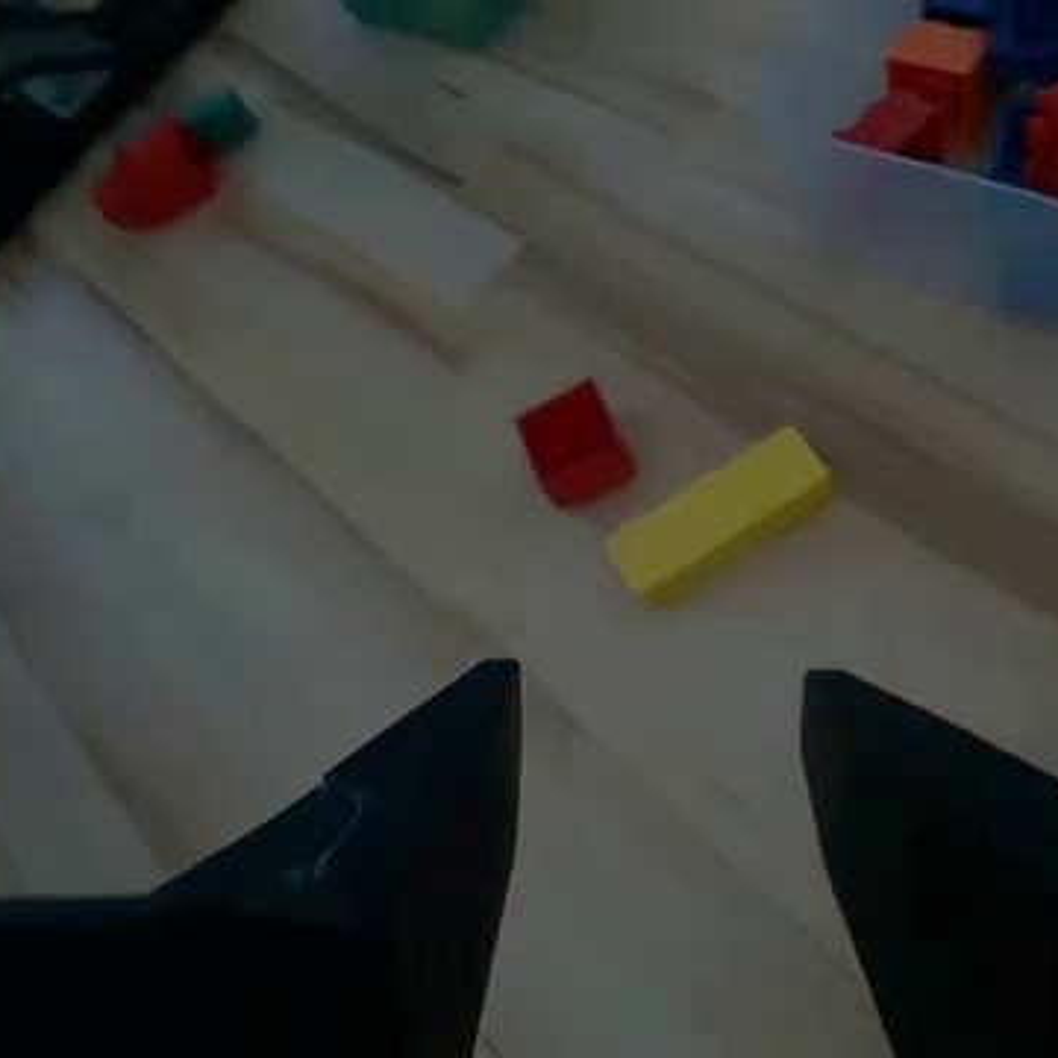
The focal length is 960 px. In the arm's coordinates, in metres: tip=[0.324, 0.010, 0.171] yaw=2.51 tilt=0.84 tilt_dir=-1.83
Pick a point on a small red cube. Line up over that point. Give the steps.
Small red cube: at (903, 130)
Going straight down, the gripper lands at: (871, 848)
Gap right in the picture ≈ 0.039 m
Gap up in the picture ≈ 0.226 m
Picture right, in the arm's axes = (cos(yaw), sin(yaw)) = (cos(2.51), sin(2.51)) = (-0.807, 0.590)
Picture up, in the arm's axes = (-sin(yaw), cos(yaw)) = (-0.590, -0.807)
Move = gap right × picture right + gap up × picture up = 0.039 × (-0.807, 0.590) + 0.226 × (-0.590, -0.807) = (-0.165, -0.159) m
Goal = tip + move = (0.324, 0.010) + (-0.165, -0.159) = (0.159, -0.149) m
Length of the move = √((-0.165)² + (-0.159)²) = 0.229 m
Lined up before moving (within 0.02 m)? 0.229 ≥ 0.02, so no
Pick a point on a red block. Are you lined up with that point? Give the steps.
Red block: at (583, 465)
Going straight down, the gripper lands at: (871, 848)
Gap right in the picture ≈ -0.078 m
Gap up in the picture ≈ 0.124 m
Picture right, in the arm's axes = (cos(yaw), sin(yaw)) = (cos(2.51), sin(2.51)) = (-0.807, 0.590)
Picture up, in the arm's axes = (-sin(yaw), cos(yaw)) = (-0.590, -0.807)
Move = gap right × picture right + gap up × picture up = -0.078 × (-0.807, 0.590) + 0.124 × (-0.590, -0.807) = (-0.010, -0.146) m
Goal = tip + move = (0.324, 0.010) + (-0.010, -0.146) = (0.314, -0.136) m
Length of the move = √((-0.010)² + (-0.146)²) = 0.146 m
Lined up (within 0.02 m)? 0.146 ≥ 0.02, so no
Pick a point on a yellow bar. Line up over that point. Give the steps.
Yellow bar: at (765, 489)
Going straight down, the gripper lands at: (871, 848)
Gap right in the picture ≈ -0.019 m
Gap up in the picture ≈ 0.109 m
Picture right, in the arm's axes = (cos(yaw), sin(yaw)) = (cos(2.51), sin(2.51)) = (-0.807, 0.590)
Picture up, in the arm's axes = (-sin(yaw), cos(yaw)) = (-0.590, -0.807)
Move = gap right × picture right + gap up × picture up = -0.019 × (-0.807, 0.590) + 0.109 × (-0.590, -0.807) = (-0.049, -0.099) m
Goal = tip + move = (0.324, 0.010) + (-0.049, -0.099) = (0.275, -0.089) m
Length of the move = √((-0.049)² + (-0.099)²) = 0.110 m
Lined up before moving (within 0.02 m)? 0.110 ≥ 0.02, so no
